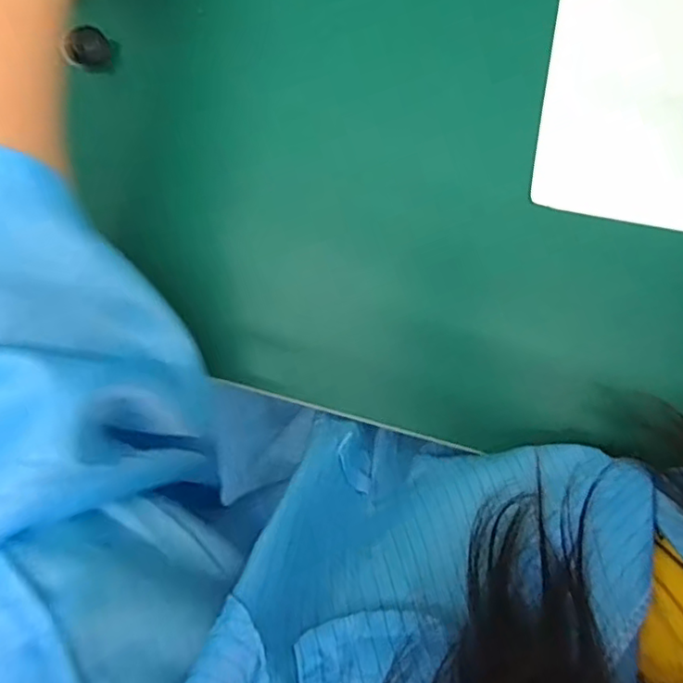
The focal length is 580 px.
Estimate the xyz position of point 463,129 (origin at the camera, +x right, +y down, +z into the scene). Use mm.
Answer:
(79, -138, 347)

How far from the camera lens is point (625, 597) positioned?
20.9 cm

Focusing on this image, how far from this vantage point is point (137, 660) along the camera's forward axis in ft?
0.62

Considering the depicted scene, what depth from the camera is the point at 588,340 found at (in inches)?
13.15

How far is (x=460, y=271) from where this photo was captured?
0.37 meters

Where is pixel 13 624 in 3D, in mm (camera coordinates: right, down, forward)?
(-83, 70, 185)

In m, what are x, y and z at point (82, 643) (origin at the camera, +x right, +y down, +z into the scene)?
(-0.065, 0.075, 0.184)

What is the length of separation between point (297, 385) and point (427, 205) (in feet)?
0.46

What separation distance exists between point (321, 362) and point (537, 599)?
0.19 m

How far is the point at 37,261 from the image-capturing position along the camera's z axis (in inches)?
9.07

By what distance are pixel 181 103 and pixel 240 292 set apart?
119 mm

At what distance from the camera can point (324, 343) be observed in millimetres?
370

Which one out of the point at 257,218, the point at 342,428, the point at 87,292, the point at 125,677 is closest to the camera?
the point at 125,677

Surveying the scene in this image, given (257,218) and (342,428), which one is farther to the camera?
(257,218)

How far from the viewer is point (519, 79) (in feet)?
1.05

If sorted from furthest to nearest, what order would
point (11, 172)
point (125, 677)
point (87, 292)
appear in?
point (87, 292) > point (11, 172) > point (125, 677)

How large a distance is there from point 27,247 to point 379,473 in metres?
0.20

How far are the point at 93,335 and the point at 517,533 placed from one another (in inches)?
7.24

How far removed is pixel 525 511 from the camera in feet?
0.79

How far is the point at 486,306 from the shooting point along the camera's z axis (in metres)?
0.36

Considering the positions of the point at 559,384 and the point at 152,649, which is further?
the point at 559,384

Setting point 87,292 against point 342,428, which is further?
point 342,428

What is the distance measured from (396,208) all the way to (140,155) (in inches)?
6.15
